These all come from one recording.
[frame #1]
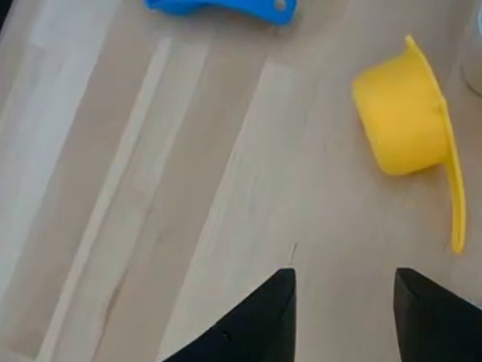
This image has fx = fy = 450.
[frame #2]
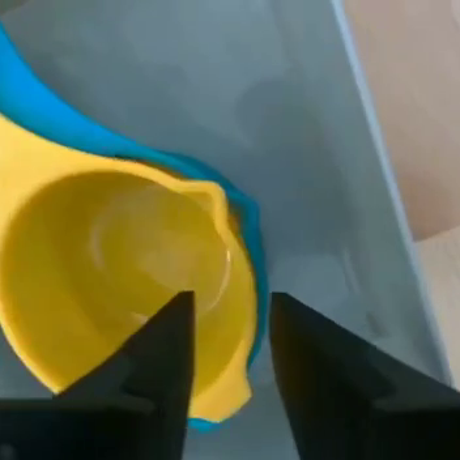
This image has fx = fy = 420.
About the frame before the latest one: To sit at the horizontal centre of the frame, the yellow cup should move left.
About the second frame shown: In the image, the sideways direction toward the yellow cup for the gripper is left.
